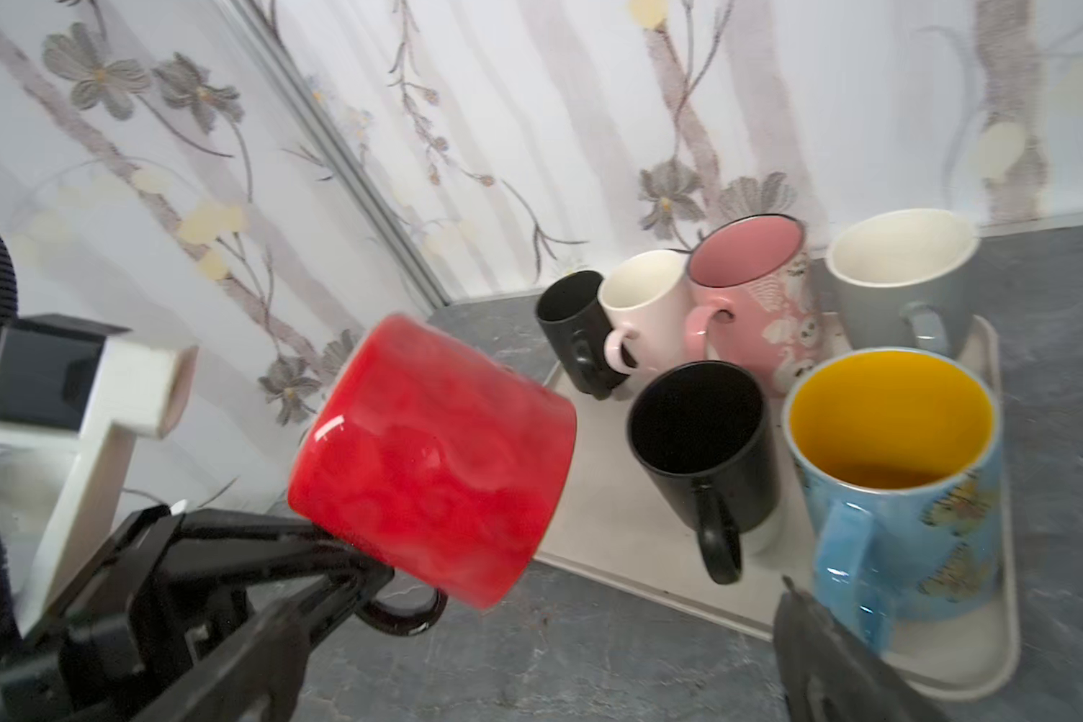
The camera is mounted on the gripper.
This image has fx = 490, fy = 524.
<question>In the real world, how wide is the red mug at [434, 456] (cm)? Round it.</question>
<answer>~8 centimetres.</answer>
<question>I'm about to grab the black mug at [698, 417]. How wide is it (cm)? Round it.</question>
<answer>~7 centimetres.</answer>
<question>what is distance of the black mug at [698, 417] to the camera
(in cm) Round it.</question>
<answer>~35 centimetres.</answer>
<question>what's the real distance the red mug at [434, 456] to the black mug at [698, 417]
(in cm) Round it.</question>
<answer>~24 centimetres.</answer>
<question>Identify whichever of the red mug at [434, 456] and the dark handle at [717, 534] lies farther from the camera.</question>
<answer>The dark handle.</answer>
